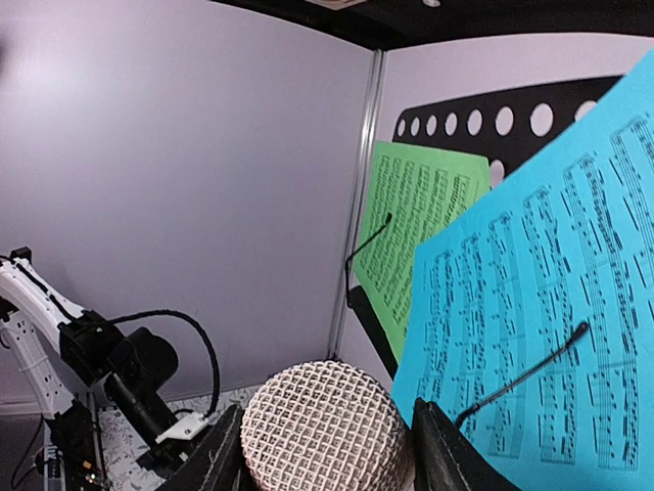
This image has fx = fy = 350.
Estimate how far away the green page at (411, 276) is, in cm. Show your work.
Physical size ≈ 21.5 cm
Opposite edges: (396, 357), (435, 150)
Size in the image = √((435 - 396)² + (357 - 150)²) = 211 px
Distance = focal length · physical size / size in the image = 350 · 21.5 / 211 = 35.7 cm
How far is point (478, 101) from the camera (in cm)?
26.7
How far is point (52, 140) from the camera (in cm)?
51.7
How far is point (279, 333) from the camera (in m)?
0.969
